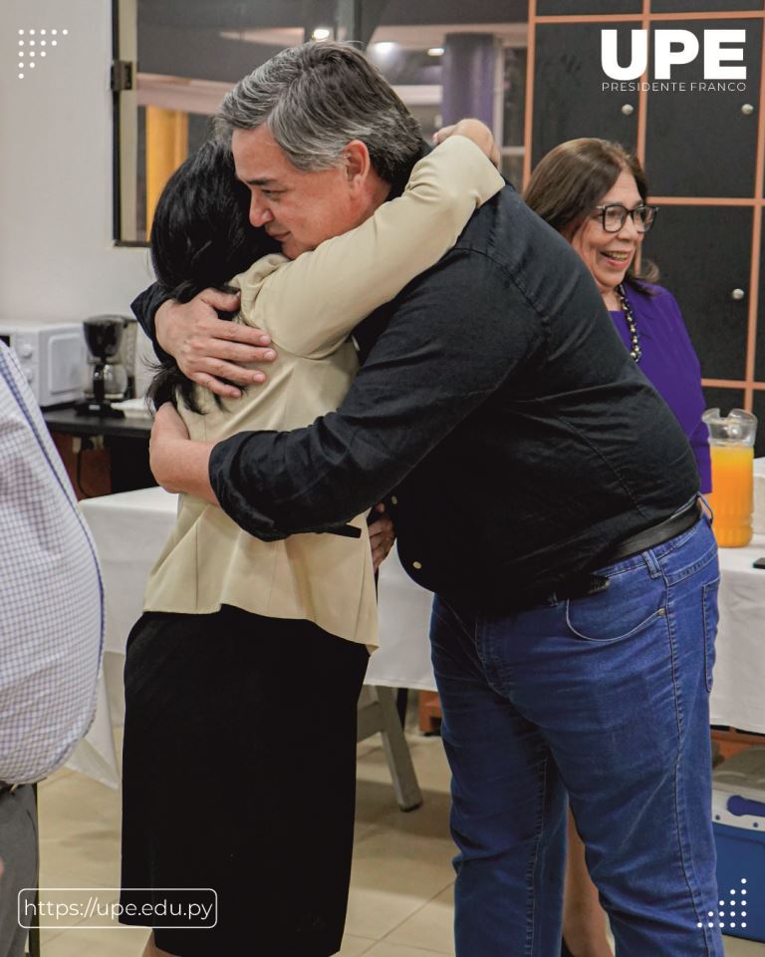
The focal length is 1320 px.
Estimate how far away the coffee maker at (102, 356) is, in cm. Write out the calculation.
Edges: (102, 316), (99, 417)
Physical size ≈ 31.7 cm
Size in the image = √((102 - 99)² + (417 - 316)²) = 101 px
Depth = focal length · physical size / size in the image = 1320 · 31.7 / 101 = 414.3 cm
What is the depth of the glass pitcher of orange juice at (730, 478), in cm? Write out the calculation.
Edges: (730, 411), (730, 548)
Physical size ≈ 26.1 cm
Size in the image = 548 - 411 = 137 px
Depth = focal length · physical size / size in the image = 1320 · 26.1 / 137 = 251.5 cm
